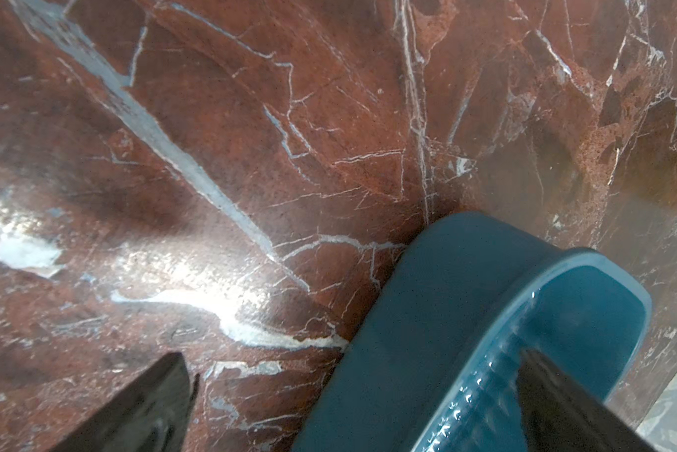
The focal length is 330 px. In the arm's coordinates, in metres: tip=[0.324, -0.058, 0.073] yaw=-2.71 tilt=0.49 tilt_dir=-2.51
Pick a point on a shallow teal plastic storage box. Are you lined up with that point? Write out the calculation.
Shallow teal plastic storage box: pixel (414, 411)
Spot straight below the gripper: (285, 254)
Offset right in the picture ≈ 0.034 m
Offset up in the picture ≈ -0.052 m
Picture right, in the arm's axes = (cos(yaw), sin(yaw)) = (cos(-2.71), sin(-2.71)) = (-0.908, -0.418)
Picture up, in the arm's axes = (-sin(yaw), cos(yaw)) = (0.418, -0.908)
Move = offset right × picture right + offset up × picture up = 0.034 × (-0.908, -0.418) + (-0.052) × (0.418, -0.908) = (-0.053, 0.033) m
New position = tip + move = (0.324, -0.058) + (-0.053, 0.033) = (0.271, -0.025) m
Length of the move = √((-0.053)² + 0.033²) = 0.062 m
Lined up (within 0.02 m)? 0.062 ≥ 0.02, so no
